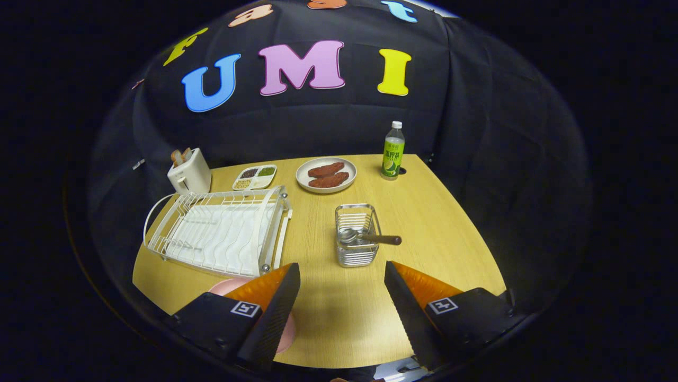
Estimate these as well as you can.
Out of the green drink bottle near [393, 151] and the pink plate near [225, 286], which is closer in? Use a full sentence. Between the green drink bottle near [393, 151] and the pink plate near [225, 286], the one that comes first in depth is the pink plate.
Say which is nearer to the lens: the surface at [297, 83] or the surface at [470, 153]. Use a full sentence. Looking at the surface at [297, 83] and the surface at [470, 153], what sits nearer the lens is the surface at [297, 83].
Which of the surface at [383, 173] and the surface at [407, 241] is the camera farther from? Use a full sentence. Of the surface at [383, 173] and the surface at [407, 241], the more distant from the viewpoint is the surface at [383, 173].
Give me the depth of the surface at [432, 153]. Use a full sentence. The depth of the surface at [432, 153] is 90.5 centimetres.
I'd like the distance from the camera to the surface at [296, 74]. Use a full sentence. The range from the camera to the surface at [296, 74] is 50.3 centimetres.
